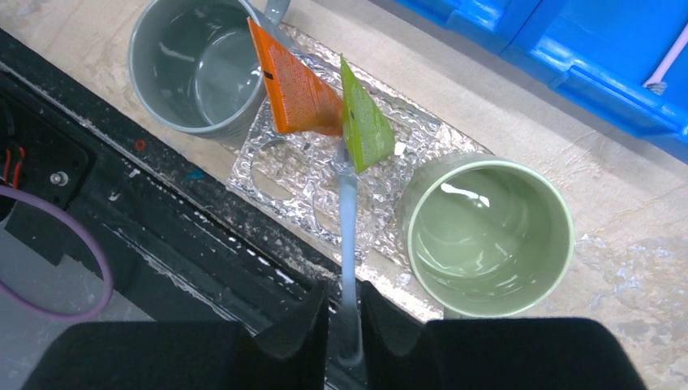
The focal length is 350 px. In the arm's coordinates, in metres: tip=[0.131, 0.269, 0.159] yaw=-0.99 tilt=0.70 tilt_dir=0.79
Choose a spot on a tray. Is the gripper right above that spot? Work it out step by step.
Tray: at (271, 166)
Going straight down, the gripper lands at: (363, 254)
Offset right in the image ~ -0.058 m
Offset up in the image ~ 0.052 m
Image right, in the arm's axes = (cos(yaw), sin(yaw)) = (cos(-0.99), sin(-0.99)) = (0.549, -0.836)
Image up, in the arm's axes = (-sin(yaw), cos(yaw)) = (0.836, 0.549)
Move = offset right * image right + offset up * image up = -0.058 * (0.549, -0.836) + 0.052 * (0.836, 0.549) = (0.012, 0.077) m
New position = tip + move = (0.131, 0.269) + (0.012, 0.077) = (0.143, 0.346) m
Distance to move = sqrt(0.012**2 + 0.077**2) = 0.078 m
Lined up (within 0.02 m)? 0.078 >= 0.02, so no
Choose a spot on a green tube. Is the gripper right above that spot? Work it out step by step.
Green tube: at (363, 122)
Going straight down, the gripper lands at: (363, 254)
Offset right in the image ~ 0.007 m
Offset up in the image ~ 0.069 m
Image right, in the arm's axes = (cos(yaw), sin(yaw)) = (cos(-0.99), sin(-0.99)) = (0.549, -0.836)
Image up, in the arm's axes = (-sin(yaw), cos(yaw)) = (0.836, 0.549)
Move = offset right * image right + offset up * image up = 0.007 * (0.549, -0.836) + 0.069 * (0.836, 0.549) = (0.062, 0.032) m
New position = tip + move = (0.131, 0.269) + (0.062, 0.032) = (0.193, 0.301) m
Distance to move = sqrt(0.062**2 + 0.032**2) = 0.070 m
Lined up (within 0.02 m)? 0.070 >= 0.02, so no
